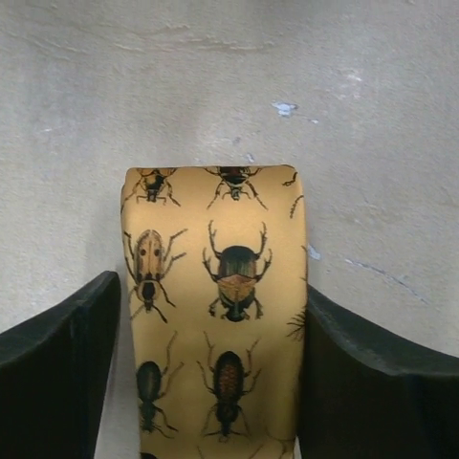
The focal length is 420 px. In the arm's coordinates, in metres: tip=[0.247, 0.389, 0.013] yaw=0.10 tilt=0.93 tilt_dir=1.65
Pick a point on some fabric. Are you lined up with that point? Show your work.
Fabric: pixel (214, 219)
Where the gripper would land if it went straight down: (196, 278)
Gap right in the picture ≈ 0.004 m
Gap up in the picture ≈ 0.019 m
Picture right, in the arm's axes = (cos(yaw), sin(yaw)) = (cos(0.10), sin(0.10)) = (0.995, 0.100)
Picture up, in the arm's axes = (-sin(yaw), cos(yaw)) = (-0.100, 0.995)
Move = gap right × picture right + gap up × picture up = 0.004 × (0.995, 0.100) + 0.019 × (-0.100, 0.995) = (0.002, 0.019) m
Goal = tip + move = (0.247, 0.389) + (0.002, 0.019) = (0.249, 0.408) m
Distance to move = √(0.002² + 0.019²) = 0.019 m
Lined up (within 0.02 m)? 0.019 < 0.02, so yes
